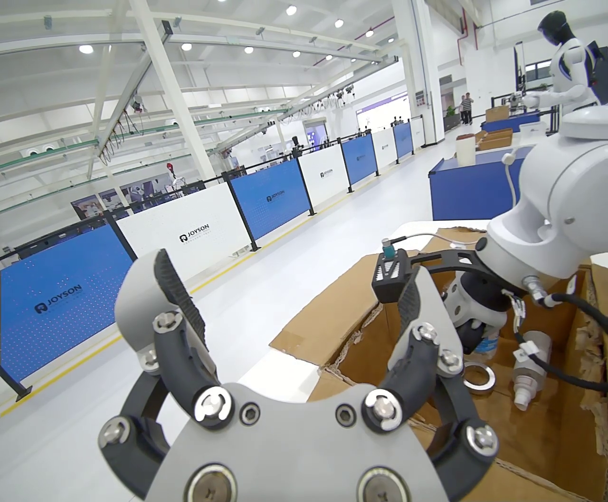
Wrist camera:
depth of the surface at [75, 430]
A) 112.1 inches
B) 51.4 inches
B)
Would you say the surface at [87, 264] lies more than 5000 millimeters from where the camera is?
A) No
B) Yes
A)
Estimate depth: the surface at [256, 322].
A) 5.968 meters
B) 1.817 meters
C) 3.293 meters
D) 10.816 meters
B)
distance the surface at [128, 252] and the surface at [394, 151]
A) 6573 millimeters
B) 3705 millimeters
A)
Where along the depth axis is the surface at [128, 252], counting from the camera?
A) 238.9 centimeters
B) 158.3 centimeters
A)
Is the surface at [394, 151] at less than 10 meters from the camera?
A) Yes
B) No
A)
